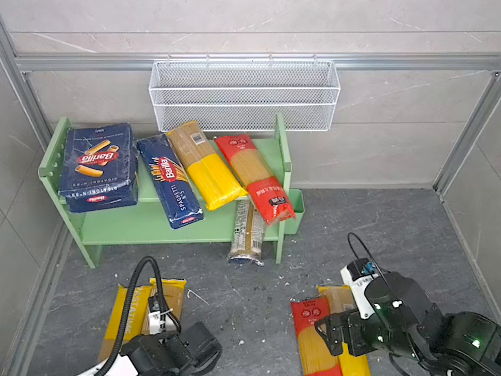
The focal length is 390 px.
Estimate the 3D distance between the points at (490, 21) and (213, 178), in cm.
72.1
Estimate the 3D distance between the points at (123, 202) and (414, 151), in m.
0.862
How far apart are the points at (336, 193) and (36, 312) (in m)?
0.908
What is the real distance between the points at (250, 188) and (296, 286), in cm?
33.4
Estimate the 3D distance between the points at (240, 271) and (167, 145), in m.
0.384
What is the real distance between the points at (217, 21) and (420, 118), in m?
0.612
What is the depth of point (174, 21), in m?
0.873
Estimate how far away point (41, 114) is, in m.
1.038
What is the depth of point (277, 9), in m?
0.851
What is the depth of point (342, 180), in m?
1.261
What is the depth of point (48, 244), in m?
1.156
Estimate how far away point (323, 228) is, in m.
1.126
